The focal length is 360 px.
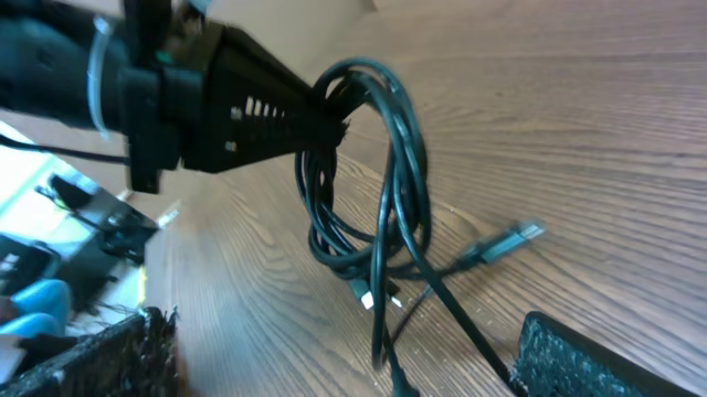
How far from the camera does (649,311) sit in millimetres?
209

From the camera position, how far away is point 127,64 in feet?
0.487

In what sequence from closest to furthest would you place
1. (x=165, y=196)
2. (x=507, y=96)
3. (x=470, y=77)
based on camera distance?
(x=507, y=96) → (x=470, y=77) → (x=165, y=196)

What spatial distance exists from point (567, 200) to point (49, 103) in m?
0.334

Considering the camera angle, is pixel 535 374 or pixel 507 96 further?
pixel 507 96

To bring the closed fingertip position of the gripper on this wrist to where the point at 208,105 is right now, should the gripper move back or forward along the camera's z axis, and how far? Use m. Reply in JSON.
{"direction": "forward", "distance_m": 0.068}

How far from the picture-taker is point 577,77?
0.356 m

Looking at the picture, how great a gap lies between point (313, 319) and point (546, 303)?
22.0cm

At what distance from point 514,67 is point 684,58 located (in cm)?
15.8

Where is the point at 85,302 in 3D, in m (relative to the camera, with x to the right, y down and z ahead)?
(-2.249, 0.902, 3.015)

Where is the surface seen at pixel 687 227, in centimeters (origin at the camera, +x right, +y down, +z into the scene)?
(21.2, 2.0, 22.3)

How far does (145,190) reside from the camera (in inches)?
6.66

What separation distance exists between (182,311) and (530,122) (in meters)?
0.534

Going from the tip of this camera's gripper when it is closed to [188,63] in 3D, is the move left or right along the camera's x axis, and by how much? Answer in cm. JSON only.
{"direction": "left", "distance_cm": 6.8}

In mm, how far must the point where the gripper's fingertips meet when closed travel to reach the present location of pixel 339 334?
260

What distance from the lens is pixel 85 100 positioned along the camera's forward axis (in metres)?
0.158

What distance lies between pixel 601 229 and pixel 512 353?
109mm

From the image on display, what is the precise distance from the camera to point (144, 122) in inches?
5.91

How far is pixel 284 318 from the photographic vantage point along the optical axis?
1.303 feet

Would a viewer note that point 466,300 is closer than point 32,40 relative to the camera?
No

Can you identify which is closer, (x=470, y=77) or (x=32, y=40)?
(x=32, y=40)

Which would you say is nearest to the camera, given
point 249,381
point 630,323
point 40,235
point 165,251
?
point 630,323

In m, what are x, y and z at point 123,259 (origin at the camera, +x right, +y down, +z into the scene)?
(-1.980, 0.550, 3.102)

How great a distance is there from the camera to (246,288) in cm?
47.7

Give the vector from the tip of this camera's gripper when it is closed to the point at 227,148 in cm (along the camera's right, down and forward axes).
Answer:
(-6.3, -6.0, 8.9)

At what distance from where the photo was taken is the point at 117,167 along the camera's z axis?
2.552 feet

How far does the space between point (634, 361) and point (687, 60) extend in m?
0.257
